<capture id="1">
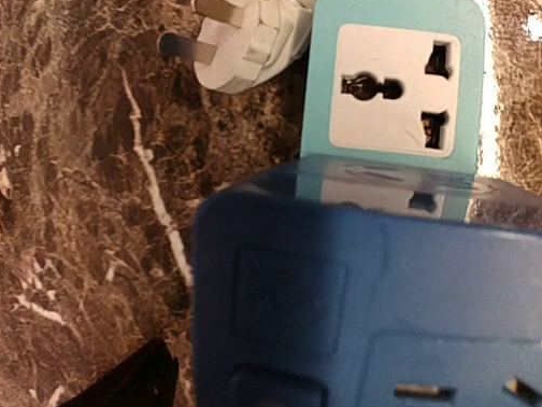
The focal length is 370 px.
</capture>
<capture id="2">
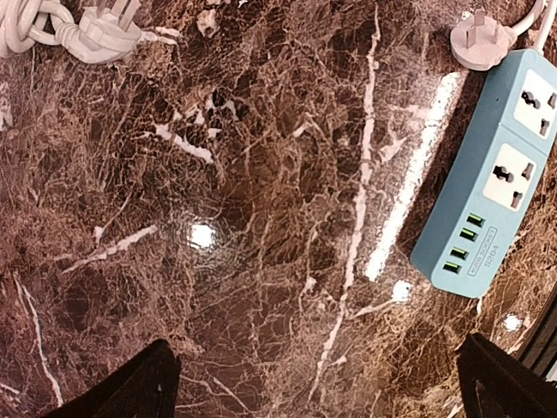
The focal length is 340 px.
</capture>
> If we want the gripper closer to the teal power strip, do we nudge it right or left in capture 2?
Right.
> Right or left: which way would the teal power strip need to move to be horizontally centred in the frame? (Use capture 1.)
Left.
